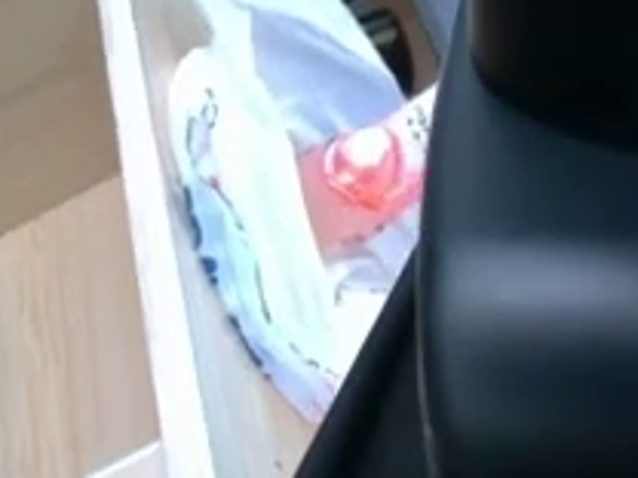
Input: What's the camera depth reading for the bag near (262, 197)?
Output: 49.6 cm
Input: distance from camera to point (194, 326)?
Output: 44.8 cm
Input: For point (84, 166) and point (259, 75), which is farther from the camera?
Output: Point (84, 166)
Input: Point (19, 231) and point (332, 111): which is further from the camera?
Output: Point (19, 231)
